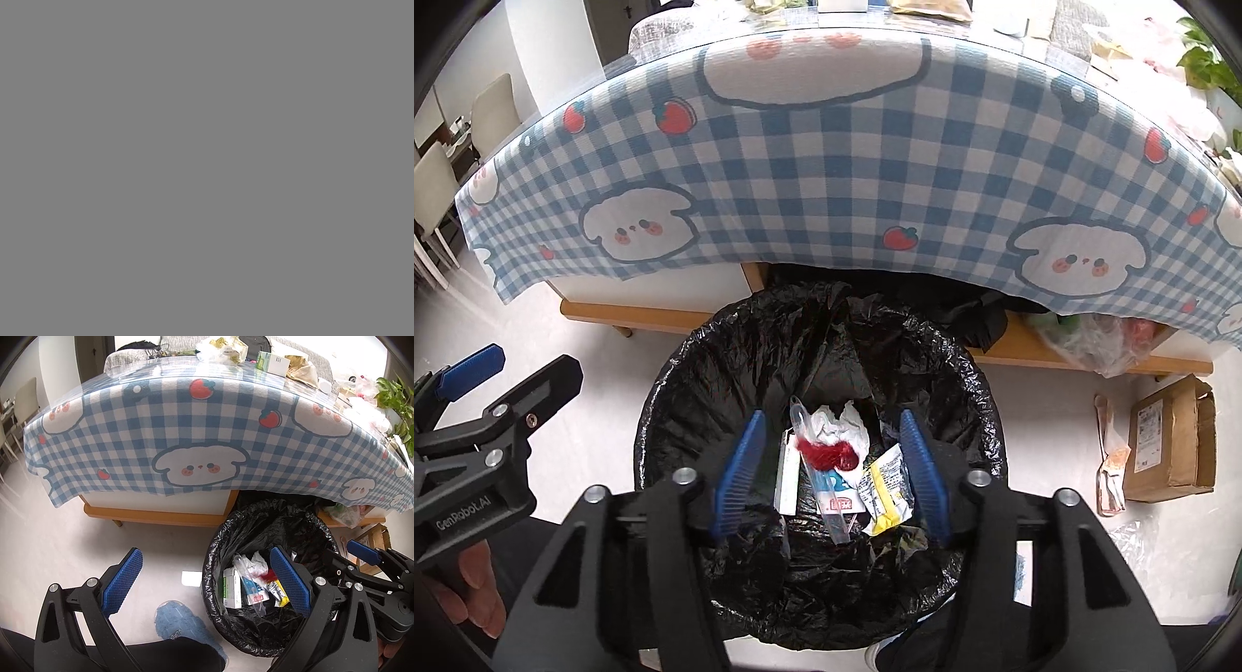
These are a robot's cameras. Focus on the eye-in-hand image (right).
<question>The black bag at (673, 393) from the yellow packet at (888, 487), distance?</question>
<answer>9.9 inches.</answer>
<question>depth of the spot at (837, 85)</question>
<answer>4.4 inches.</answer>
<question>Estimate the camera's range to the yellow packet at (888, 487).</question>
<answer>13.1 inches.</answer>
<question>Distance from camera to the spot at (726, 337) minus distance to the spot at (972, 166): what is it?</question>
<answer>4.9 inches.</answer>
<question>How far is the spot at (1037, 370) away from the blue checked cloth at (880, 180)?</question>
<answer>19.5 inches.</answer>
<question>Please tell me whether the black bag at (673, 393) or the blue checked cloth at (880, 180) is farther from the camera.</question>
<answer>The black bag.</answer>
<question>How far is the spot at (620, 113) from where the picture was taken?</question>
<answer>4.6 inches.</answer>
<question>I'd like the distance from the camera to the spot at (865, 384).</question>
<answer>12.6 inches.</answer>
